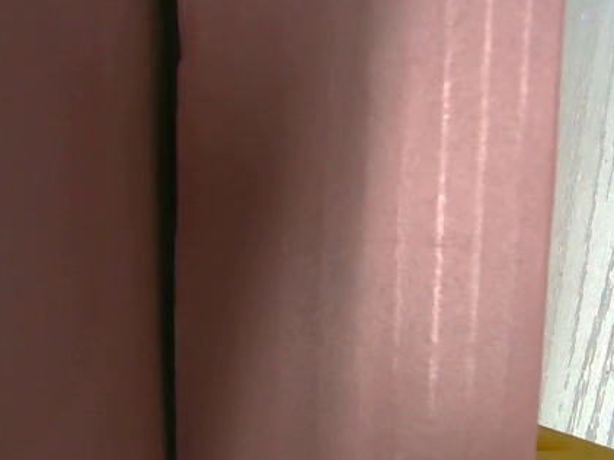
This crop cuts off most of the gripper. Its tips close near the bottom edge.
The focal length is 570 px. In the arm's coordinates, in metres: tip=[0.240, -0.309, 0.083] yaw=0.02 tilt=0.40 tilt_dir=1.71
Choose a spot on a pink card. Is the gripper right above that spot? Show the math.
Pink card: at (371, 22)
Spot straight below the gripper: (358, 441)
Gap right in the picture: about 0.004 m
Gap up in the picture: about 0.055 m
Picture right, in the arm's axes = (cos(yaw), sin(yaw)) = (cos(0.02), sin(0.02)) = (1.000, 0.020)
Picture up, in the arm's axes = (-sin(yaw), cos(yaw)) = (-0.020, 1.000)
Move = gap right * picture right + gap up * picture up = 0.004 * (1.000, 0.020) + 0.055 * (-0.020, 1.000) = (0.003, 0.055) m
Goal = tip + move = (0.240, -0.309) + (0.003, 0.055) = (0.243, -0.254) m
Distance to move = sqrt(0.003^2 + 0.055^2) = 0.055 m
Lined up (within 0.02 m)? 0.055 >= 0.02, so no
